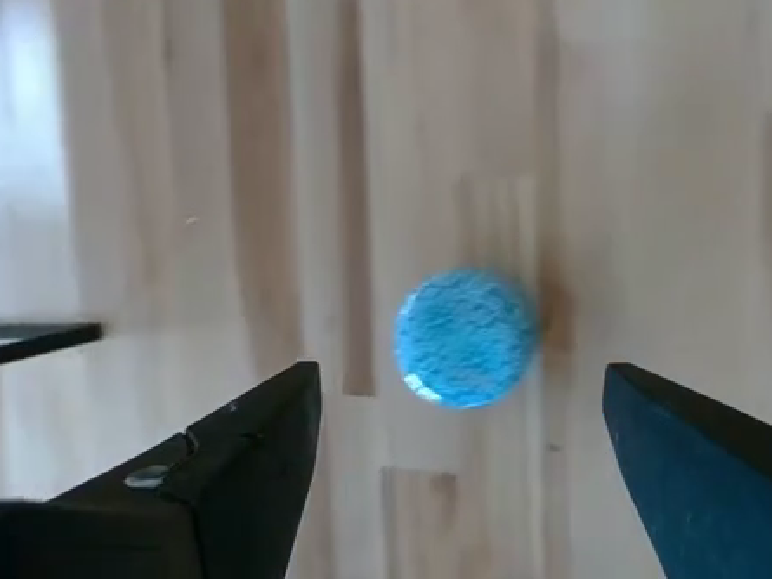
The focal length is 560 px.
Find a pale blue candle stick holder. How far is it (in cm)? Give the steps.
Pixel: (464, 337)
Opposite edges: (466, 267), (466, 408)
Span in the image = 408 - 267 = 141 px
True span ≈ 6.5 cm
Depth = focal length × true span / span in the image = 560 × 6.5 / 141 = 25.8 cm
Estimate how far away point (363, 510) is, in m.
0.337
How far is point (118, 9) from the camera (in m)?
0.361
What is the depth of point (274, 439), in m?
0.082
